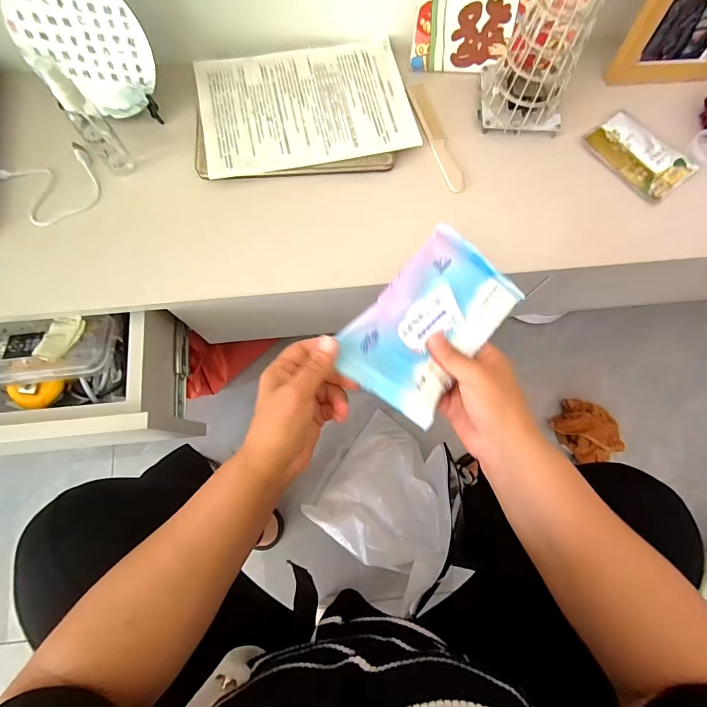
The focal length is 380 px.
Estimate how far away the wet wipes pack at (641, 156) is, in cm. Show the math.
Edges: (601, 123), (677, 188)
Actual size ≈ 12.9 cm
Size in pixels = √((677 - 601)² + (188 - 123)²) = 100 px
Depth = focal length · actual size / size in pixels = 380 · 12.9 / 100 = 49.0 cm
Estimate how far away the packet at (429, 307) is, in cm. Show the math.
Edges: (477, 248), (371, 394)
Actual size ≈ 16.6 cm
Size in pixels = √((477 - 371)² + (394 - 248)²) = 180 px
Depth = focal length · actual size / size in pixels = 380 · 16.6 / 180 = 35.0 cm
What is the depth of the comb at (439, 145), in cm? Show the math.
Edges: (412, 84), (459, 192)
Actual size ≈ 15.2 cm
Size in pixels = √((459 - 412)² + (192 - 84)²) = 118 px
Depth = focal length · actual size / size in pixels = 380 · 15.2 / 118 = 48.9 cm
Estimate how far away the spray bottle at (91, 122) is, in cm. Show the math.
Edges: (36, 64), (132, 172)
Actual size ≈ 15.4 cm
Size in pixels = √((132 - 36)² + (172 - 64)²) = 144 px
Depth = focal length · actual size / size in pixels = 380 · 15.4 / 144 = 40.6 cm
